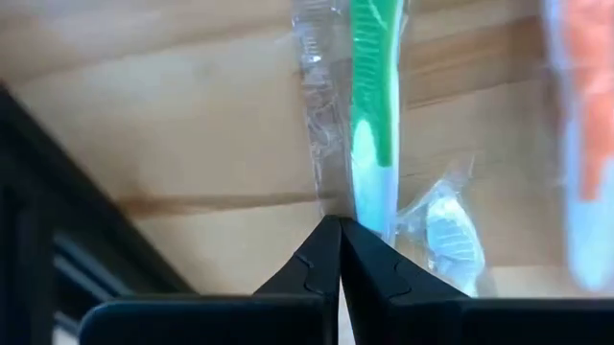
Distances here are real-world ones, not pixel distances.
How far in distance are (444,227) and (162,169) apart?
88 mm

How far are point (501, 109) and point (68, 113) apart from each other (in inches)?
4.30

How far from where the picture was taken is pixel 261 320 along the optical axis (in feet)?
0.115

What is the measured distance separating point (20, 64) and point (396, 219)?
0.358 feet

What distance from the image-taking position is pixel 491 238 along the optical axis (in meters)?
0.099

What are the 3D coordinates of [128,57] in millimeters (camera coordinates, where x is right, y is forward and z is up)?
(-41, 71, 27)

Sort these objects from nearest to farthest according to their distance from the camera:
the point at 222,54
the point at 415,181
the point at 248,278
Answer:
the point at 222,54, the point at 415,181, the point at 248,278

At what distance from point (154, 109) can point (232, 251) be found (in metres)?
0.052

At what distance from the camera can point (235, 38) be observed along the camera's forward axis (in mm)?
68

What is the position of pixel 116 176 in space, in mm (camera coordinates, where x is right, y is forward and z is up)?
(-57, 91, -1)

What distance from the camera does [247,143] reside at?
81mm

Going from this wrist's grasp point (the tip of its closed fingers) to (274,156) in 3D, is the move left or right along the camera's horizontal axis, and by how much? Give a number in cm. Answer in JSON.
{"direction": "left", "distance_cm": 1.9}

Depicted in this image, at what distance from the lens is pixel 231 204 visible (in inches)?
3.67

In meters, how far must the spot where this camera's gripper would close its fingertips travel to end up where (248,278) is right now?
0.037

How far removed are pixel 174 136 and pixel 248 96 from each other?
2.5cm

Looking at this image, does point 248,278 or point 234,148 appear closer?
point 234,148

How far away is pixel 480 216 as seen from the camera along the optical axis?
9.5cm

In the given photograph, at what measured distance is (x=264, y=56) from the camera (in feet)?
0.220

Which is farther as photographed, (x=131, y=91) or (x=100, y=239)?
(x=100, y=239)

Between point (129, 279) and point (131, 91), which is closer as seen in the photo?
point (131, 91)

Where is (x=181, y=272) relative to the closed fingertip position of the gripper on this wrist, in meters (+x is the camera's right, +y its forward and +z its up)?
(-0.057, 0.005, -0.017)

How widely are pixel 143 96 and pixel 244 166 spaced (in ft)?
0.099

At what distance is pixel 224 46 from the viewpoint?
6.7cm

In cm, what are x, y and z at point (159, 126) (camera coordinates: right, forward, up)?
(-3.9, 8.0, 1.3)

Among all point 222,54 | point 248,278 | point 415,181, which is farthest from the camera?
point 248,278

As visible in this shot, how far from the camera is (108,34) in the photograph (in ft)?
0.228

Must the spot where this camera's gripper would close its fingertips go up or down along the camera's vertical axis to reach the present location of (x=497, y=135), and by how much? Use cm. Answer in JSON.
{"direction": "up", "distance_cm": 2.9}
